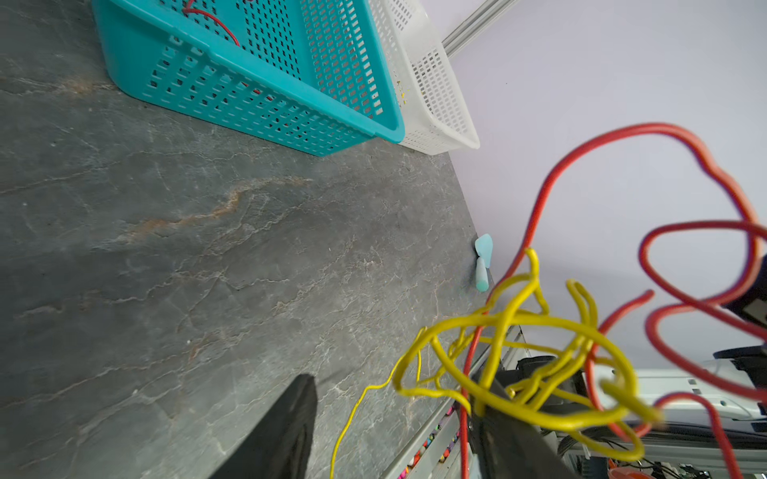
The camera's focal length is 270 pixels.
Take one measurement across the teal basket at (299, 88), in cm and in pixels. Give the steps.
True size ≈ 24.5 cm
Edge pixels: (111, 77), (389, 77)
Apparent size = 389 − 111 = 278 px
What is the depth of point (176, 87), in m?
0.194
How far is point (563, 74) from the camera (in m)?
0.642
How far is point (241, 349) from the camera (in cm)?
20.7
